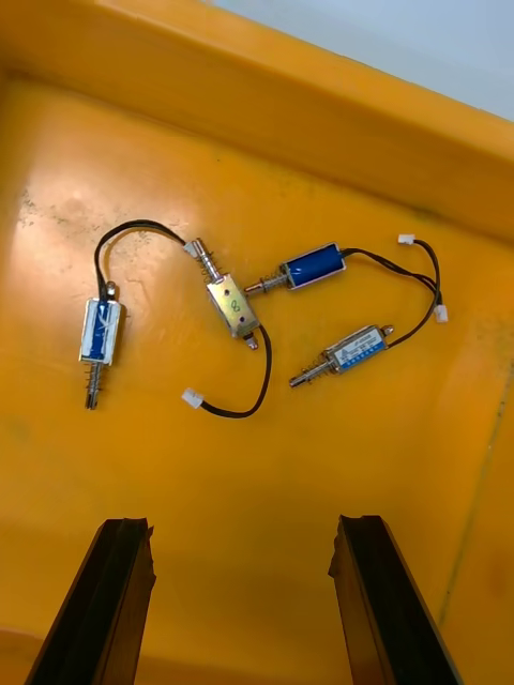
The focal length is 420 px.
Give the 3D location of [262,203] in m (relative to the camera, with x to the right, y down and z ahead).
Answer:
(0.008, -0.067, 0.220)

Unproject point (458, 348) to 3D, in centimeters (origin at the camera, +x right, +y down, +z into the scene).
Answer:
(11.9, 0.9, 23.4)

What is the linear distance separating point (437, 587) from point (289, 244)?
210 millimetres

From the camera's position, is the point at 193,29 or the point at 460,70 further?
the point at 460,70

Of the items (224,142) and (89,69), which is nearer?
(89,69)

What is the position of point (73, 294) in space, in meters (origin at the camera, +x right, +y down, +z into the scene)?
(-0.086, -0.019, 0.208)

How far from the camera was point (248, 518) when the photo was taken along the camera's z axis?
0.728 feet

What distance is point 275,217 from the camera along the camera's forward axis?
0.220m

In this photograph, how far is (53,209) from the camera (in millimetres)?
207

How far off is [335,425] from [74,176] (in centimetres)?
18.6

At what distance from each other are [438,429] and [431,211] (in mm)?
121

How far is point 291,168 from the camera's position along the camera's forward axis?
221 millimetres

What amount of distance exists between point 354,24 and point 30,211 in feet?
0.654

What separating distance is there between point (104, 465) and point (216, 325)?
0.297 feet

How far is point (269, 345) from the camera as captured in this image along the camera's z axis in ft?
0.719

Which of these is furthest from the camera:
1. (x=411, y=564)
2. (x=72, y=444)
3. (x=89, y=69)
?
(x=411, y=564)

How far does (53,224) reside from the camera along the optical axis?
207mm

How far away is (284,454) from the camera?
0.223 m

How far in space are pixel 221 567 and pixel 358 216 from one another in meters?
0.201

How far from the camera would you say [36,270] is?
0.676ft

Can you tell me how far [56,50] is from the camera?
17.9 cm

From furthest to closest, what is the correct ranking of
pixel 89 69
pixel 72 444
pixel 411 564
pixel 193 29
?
pixel 411 564, pixel 72 444, pixel 89 69, pixel 193 29

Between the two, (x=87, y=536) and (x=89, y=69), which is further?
(x=87, y=536)
